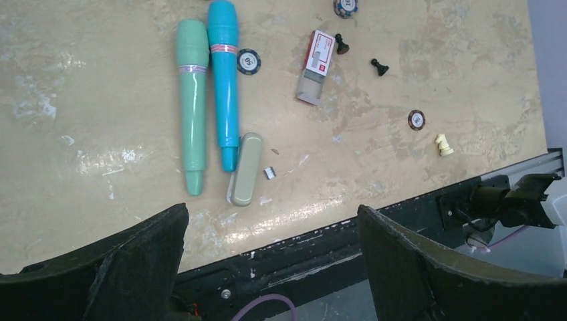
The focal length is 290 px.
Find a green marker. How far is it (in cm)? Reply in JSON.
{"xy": [192, 39], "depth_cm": 37.3}
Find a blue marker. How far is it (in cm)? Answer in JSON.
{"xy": [223, 23], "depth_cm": 38.6}
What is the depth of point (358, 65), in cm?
50.5
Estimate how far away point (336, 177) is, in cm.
49.1
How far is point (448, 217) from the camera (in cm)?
55.8
